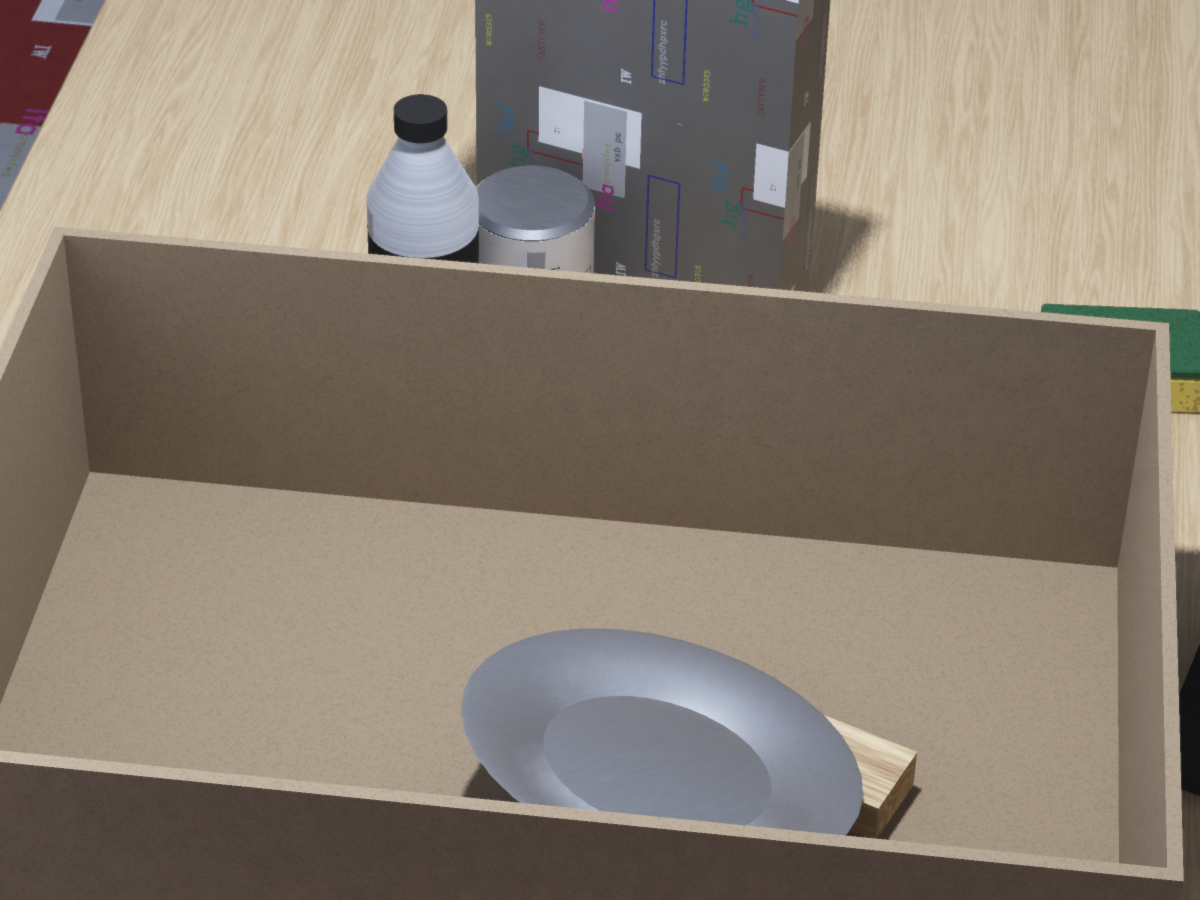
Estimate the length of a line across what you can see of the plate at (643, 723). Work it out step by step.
True span ≈ 20.1 cm
Endpoints: (462, 705), (847, 744)
Span in pixels = √((847 - 462)² + (744 - 705)²) = 387 px
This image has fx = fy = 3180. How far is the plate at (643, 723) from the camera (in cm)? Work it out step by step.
Distance from the camera = focal length × true span / span in pixels = 3180 × 20.1 / 387 = 165.2 cm
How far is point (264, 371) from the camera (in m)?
1.76
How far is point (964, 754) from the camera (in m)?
1.66
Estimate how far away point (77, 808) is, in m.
1.42
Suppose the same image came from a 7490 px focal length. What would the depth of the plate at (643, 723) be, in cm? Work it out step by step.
Distance from the camera = focal length × true span / span in pixels = 7490 × 20.1 / 387 = 389.0 cm
